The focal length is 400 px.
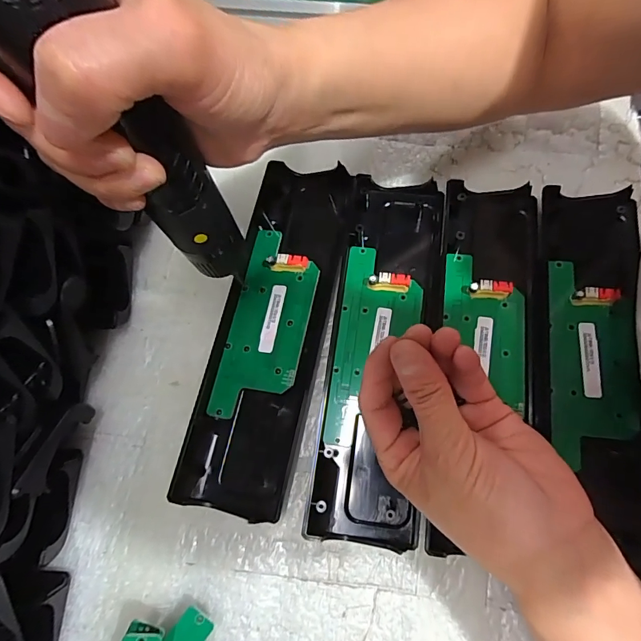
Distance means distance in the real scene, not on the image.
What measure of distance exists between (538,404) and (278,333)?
176 millimetres

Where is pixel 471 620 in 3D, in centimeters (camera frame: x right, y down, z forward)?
(8.8, 17.4, 21.6)

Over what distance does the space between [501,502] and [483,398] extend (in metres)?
0.055

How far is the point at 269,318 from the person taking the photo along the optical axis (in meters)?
0.284

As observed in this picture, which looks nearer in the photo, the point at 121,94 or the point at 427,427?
the point at 121,94

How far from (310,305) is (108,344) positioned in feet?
0.497

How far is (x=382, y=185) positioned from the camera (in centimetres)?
32.3

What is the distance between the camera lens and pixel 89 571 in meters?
0.257

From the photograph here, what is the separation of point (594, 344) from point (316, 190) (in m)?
0.225

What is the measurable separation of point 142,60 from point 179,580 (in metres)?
0.268

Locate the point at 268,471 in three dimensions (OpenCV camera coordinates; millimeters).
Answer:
(-32, 98, 257)

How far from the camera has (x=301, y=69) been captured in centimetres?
17.5

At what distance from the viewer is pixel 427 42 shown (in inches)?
8.03

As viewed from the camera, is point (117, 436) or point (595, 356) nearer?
point (595, 356)

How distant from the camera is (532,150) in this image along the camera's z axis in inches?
12.39

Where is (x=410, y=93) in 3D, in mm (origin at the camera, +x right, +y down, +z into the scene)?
(48, -118, 215)

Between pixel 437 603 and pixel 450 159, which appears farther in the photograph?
pixel 450 159

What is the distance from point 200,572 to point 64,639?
8.9cm

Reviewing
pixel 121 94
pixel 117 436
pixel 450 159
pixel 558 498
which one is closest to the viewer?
pixel 121 94

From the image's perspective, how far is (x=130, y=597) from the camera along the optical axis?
0.814 ft

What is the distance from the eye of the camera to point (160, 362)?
0.974ft

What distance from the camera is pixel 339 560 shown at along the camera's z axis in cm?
23.8

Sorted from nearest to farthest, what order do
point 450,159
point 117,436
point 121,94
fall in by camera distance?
1. point 121,94
2. point 117,436
3. point 450,159
